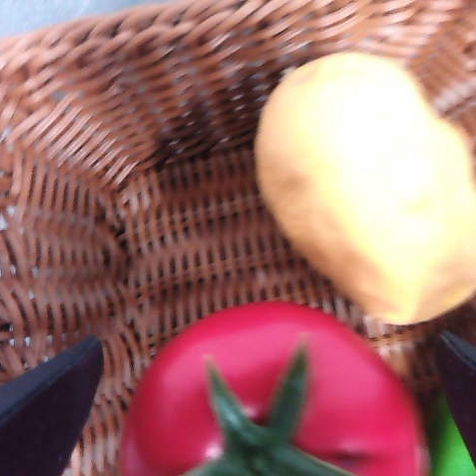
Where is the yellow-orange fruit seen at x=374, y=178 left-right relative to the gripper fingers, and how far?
right 2.9cm
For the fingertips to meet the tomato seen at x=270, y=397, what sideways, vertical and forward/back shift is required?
left 0.1cm, down 0.6cm, back 1.3cm
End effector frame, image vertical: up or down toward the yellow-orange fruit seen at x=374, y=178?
up
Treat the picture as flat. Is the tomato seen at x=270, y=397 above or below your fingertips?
below
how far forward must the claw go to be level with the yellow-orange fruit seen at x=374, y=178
2.6cm
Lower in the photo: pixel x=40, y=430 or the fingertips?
pixel x=40, y=430
